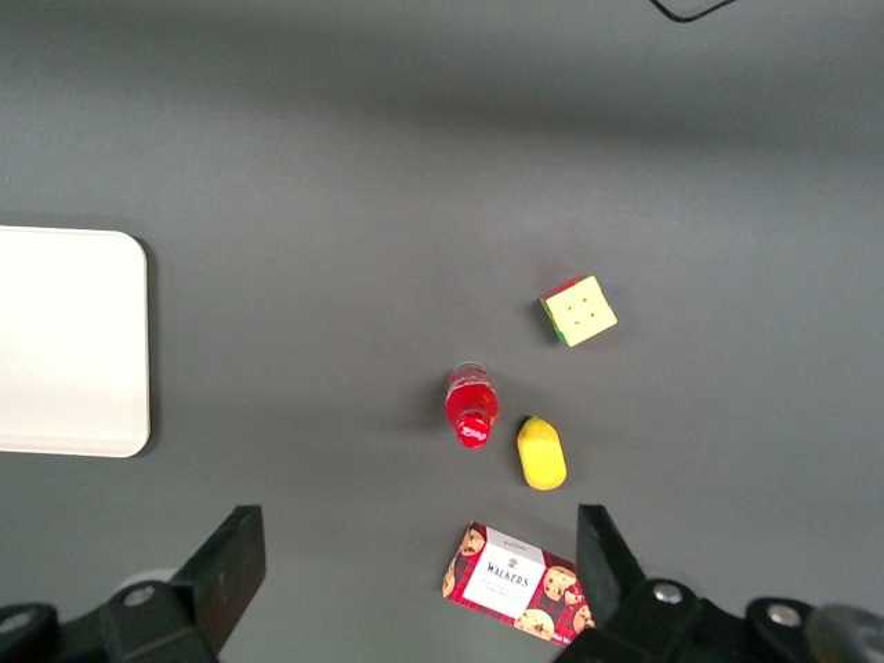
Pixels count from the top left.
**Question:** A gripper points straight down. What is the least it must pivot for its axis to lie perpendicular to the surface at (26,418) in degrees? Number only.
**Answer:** 0

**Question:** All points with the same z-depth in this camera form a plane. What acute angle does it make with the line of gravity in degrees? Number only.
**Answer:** 84

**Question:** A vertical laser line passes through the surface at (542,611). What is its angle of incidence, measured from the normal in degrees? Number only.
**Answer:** 2

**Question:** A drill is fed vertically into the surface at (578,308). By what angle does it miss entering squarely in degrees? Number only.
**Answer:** 2

